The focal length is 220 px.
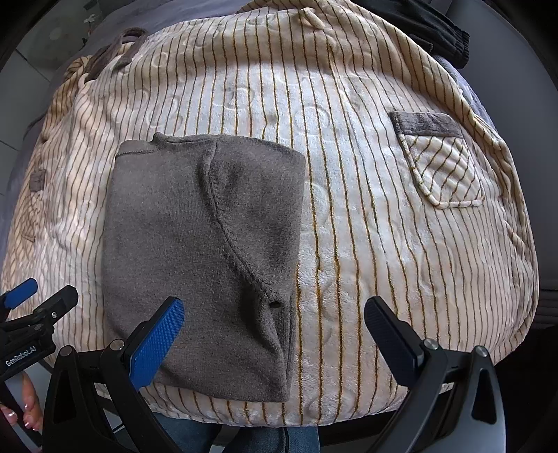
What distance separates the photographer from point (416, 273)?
0.690ft

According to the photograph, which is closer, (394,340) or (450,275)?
(394,340)

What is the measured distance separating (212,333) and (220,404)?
0.105 metres

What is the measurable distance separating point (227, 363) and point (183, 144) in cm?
26.1

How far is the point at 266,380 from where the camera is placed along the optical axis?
166 millimetres

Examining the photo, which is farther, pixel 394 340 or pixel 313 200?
pixel 313 200

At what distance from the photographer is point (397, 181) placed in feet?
0.777

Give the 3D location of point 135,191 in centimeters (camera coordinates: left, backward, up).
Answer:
(18.3, -23.5, 6.1)

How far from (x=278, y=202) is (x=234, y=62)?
0.267 meters

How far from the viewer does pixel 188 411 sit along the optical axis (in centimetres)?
18.7

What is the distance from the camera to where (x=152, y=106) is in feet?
0.977

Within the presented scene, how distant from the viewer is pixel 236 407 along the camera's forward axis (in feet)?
0.617

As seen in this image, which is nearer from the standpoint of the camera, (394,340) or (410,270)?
(394,340)

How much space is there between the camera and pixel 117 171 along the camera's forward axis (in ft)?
0.801

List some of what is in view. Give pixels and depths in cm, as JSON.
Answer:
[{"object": "striped blanket", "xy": [366, 216], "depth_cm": 23.2}]

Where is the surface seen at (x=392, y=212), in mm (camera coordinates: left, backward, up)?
(-141, -230, 31)

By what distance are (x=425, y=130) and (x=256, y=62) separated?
28.6 centimetres

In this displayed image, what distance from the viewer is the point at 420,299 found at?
0.665ft
